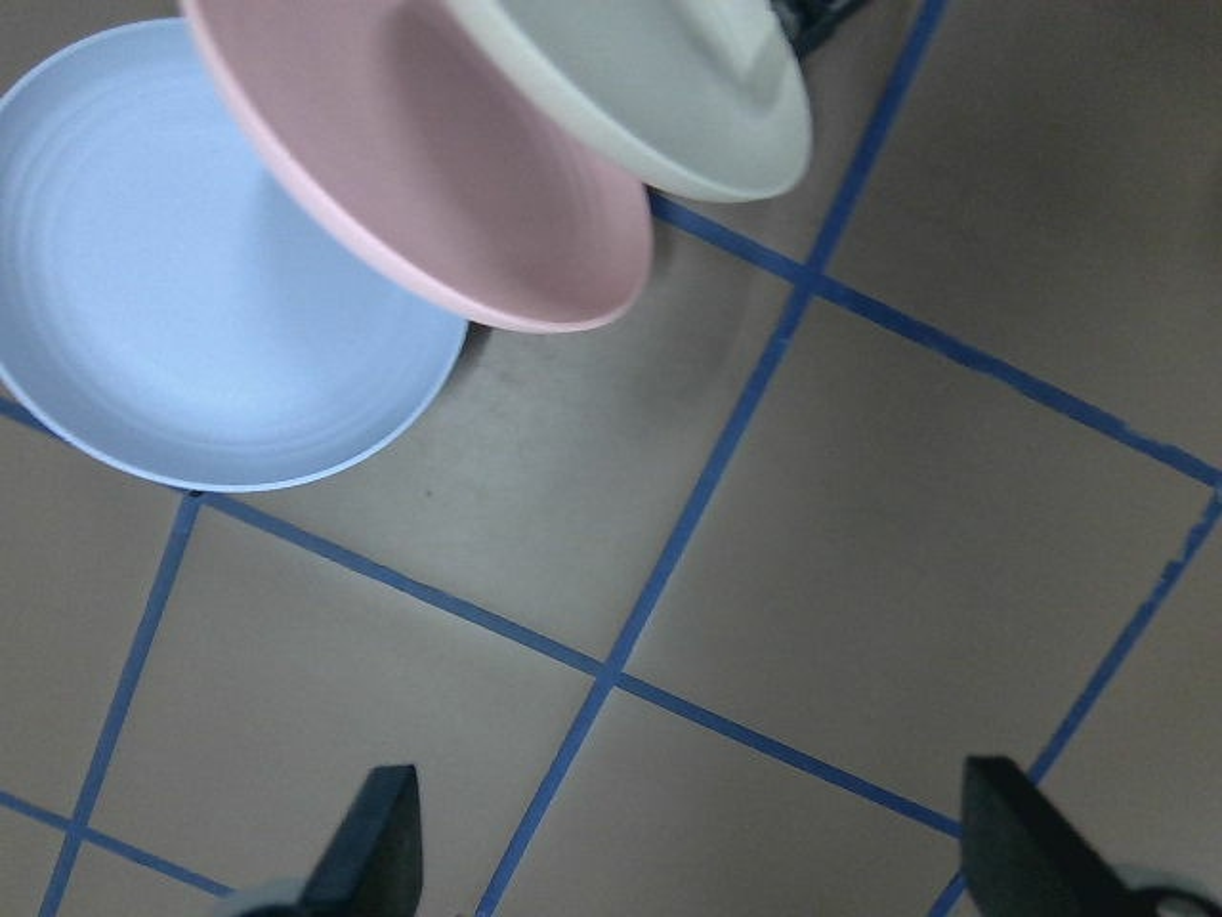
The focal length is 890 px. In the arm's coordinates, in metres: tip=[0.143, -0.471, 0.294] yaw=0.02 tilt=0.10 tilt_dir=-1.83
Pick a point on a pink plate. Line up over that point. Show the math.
Pink plate: pixel (422, 172)
Spot straight below the gripper: (660, 446)
Offset right in the picture: about -0.085 m
Offset up in the picture: about 0.126 m
Picture right, in the arm's axes = (cos(yaw), sin(yaw)) = (cos(0.02), sin(0.02)) = (1.000, 0.020)
Picture up, in the arm's axes = (-sin(yaw), cos(yaw)) = (-0.020, 1.000)
Move = offset right * picture right + offset up * picture up = -0.085 * (1.000, 0.020) + 0.126 * (-0.020, 1.000) = (-0.088, 0.124) m
Target = tip + move = (0.143, -0.471) + (-0.088, 0.124) = (0.055, -0.347) m
Length of the move = sqrt((-0.088)^2 + 0.124^2) = 0.152 m
Lined up before the move (within 0.02 m)? 0.152 >= 0.02, so no
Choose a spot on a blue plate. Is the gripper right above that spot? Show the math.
Blue plate: pixel (193, 308)
Spot straight below the gripper: (660, 446)
Offset right in the picture: about -0.212 m
Offset up in the picture: about 0.078 m
Picture right, in the arm's axes = (cos(yaw), sin(yaw)) = (cos(0.02), sin(0.02)) = (1.000, 0.020)
Picture up, in the arm's axes = (-sin(yaw), cos(yaw)) = (-0.020, 1.000)
Move = offset right * picture right + offset up * picture up = -0.212 * (1.000, 0.020) + 0.078 * (-0.020, 1.000) = (-0.214, 0.074) m
Target = tip + move = (0.143, -0.471) + (-0.214, 0.074) = (-0.071, -0.397) m
Length of the move = sqrt((-0.214)^2 + 0.074^2) = 0.226 m
Lined up (within 0.02 m)? 0.226 >= 0.02, so no
